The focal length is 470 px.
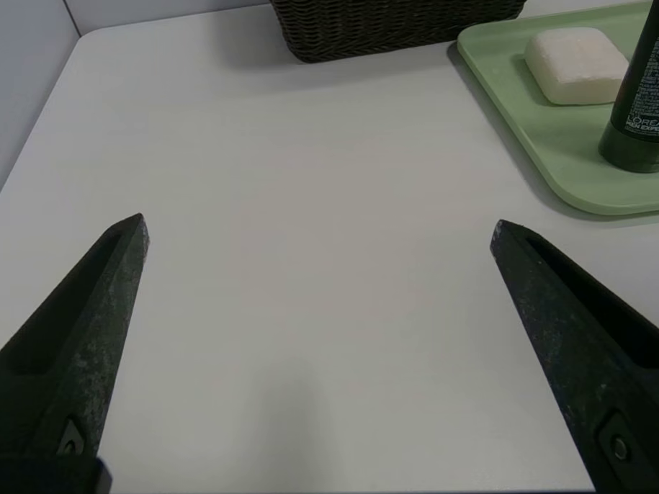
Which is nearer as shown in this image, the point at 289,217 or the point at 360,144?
the point at 289,217

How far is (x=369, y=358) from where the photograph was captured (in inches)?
10.16

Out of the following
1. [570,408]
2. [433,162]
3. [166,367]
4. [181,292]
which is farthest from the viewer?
[433,162]

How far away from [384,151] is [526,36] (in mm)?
226

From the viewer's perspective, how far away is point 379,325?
272mm

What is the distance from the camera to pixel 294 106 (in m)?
0.43

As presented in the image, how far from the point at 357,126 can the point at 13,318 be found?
0.979 feet

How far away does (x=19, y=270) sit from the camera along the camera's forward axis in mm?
312

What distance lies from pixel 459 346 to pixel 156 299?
185 millimetres

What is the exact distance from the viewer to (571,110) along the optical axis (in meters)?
0.39

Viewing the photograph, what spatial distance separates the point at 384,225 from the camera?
323 mm

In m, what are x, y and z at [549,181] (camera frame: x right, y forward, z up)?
(0.148, 0.328, 0.045)

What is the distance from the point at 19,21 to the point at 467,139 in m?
0.45

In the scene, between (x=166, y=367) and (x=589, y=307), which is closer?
(x=589, y=307)

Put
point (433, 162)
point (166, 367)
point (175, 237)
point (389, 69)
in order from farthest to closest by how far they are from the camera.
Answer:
point (389, 69), point (433, 162), point (175, 237), point (166, 367)

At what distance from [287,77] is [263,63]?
0.04 meters

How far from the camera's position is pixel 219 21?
1.852 ft

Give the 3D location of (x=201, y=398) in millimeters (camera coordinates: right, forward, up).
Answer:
(-70, 245, -82)

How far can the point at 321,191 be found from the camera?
34.9cm

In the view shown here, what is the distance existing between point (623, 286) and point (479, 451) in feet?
0.45

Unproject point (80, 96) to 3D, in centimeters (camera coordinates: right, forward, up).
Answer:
(-26.4, 46.7, 16.0)

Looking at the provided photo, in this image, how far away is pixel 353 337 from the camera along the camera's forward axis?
26.7 cm

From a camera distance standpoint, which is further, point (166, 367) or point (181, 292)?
point (181, 292)
